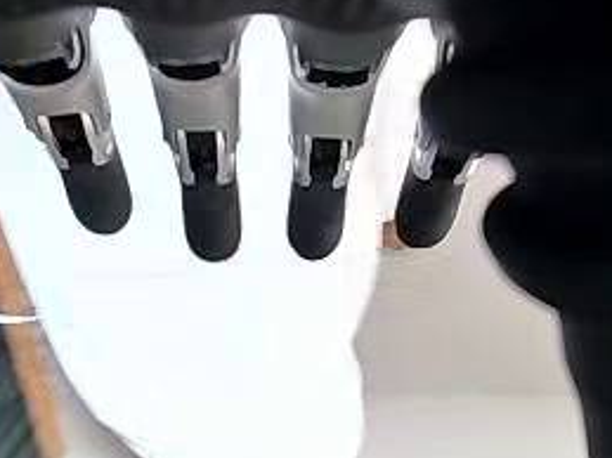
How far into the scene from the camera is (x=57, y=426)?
771 mm

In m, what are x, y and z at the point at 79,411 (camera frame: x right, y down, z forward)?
(-0.240, 0.191, 0.763)

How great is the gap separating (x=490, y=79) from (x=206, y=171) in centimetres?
10.8

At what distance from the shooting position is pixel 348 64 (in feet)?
0.436

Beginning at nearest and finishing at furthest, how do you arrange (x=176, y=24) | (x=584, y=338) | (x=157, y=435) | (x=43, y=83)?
(x=584, y=338) < (x=176, y=24) < (x=43, y=83) < (x=157, y=435)

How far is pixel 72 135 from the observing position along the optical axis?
146 millimetres

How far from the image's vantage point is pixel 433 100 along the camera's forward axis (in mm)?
75

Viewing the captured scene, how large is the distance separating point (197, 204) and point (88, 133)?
0.122ft

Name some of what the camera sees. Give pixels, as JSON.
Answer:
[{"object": "duvet", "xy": [232, 338]}]

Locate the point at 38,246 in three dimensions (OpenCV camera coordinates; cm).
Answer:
(-24.0, 1.8, 68.5)

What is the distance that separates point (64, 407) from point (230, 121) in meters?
0.683

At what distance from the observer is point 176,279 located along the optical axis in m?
0.711

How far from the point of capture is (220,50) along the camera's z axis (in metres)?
0.132

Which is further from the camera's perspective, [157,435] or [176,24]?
[157,435]

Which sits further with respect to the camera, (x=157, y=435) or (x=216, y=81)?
(x=157, y=435)

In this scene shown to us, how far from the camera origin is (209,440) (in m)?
0.726

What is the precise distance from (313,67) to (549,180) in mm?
73

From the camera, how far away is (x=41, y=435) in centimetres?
78.2
